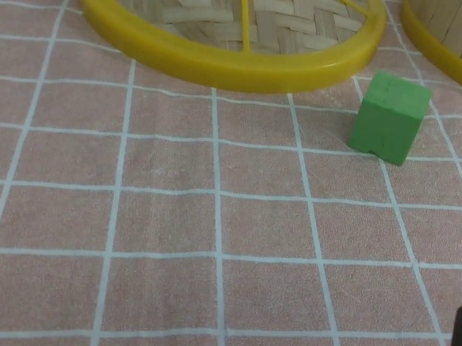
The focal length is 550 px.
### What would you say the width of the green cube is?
Around 3 cm.

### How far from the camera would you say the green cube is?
Around 31 cm.

